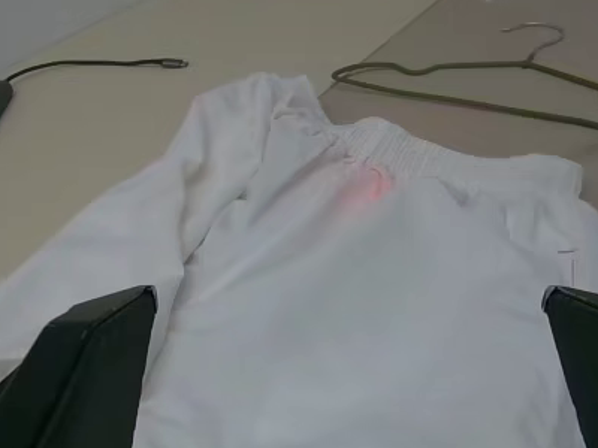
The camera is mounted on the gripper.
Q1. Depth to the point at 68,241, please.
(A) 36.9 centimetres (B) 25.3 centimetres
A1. A

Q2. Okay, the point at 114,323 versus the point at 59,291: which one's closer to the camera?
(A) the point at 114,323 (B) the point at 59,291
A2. A

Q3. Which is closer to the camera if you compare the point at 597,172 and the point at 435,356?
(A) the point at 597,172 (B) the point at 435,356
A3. B

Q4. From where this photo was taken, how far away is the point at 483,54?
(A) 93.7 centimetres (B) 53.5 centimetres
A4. B

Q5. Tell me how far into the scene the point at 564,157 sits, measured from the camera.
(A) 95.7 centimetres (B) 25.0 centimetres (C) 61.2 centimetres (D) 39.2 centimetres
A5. D

